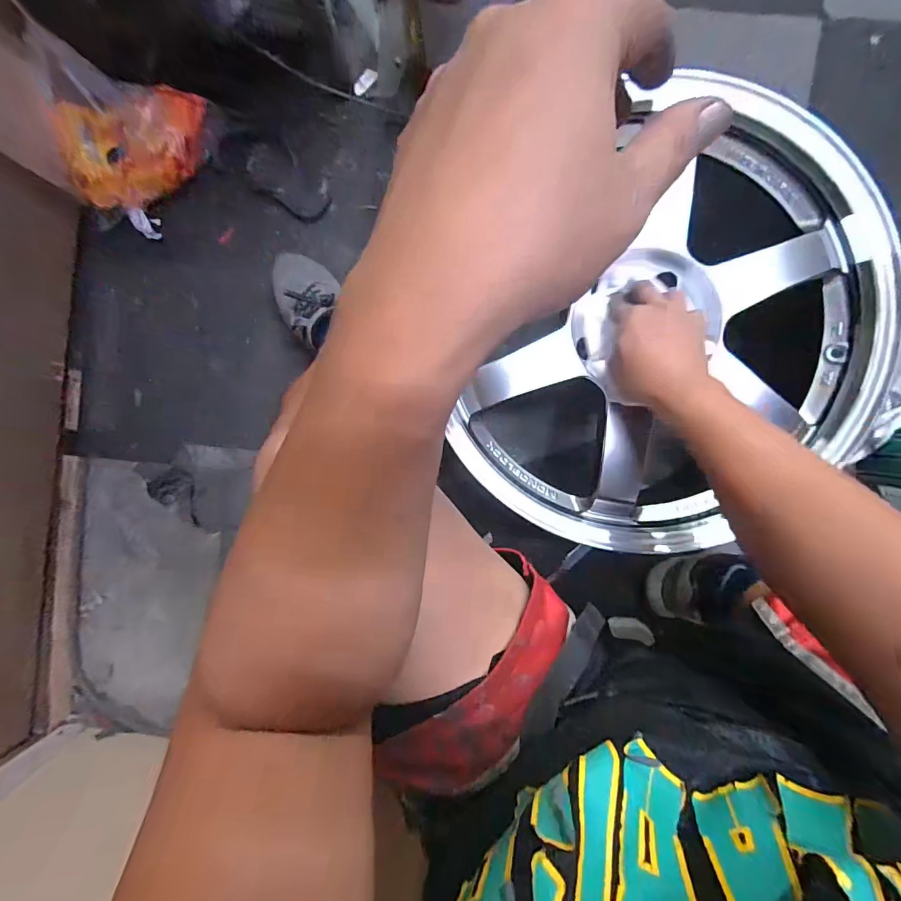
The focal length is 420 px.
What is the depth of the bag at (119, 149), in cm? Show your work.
Edge pixels: (53, 130), (205, 130)
True size ≈ 24.9 cm
Apparent size = 205 − 53 = 152 px
Depth = focal length × true size / apparent size = 420 × 24.9 / 152 = 68.8 cm
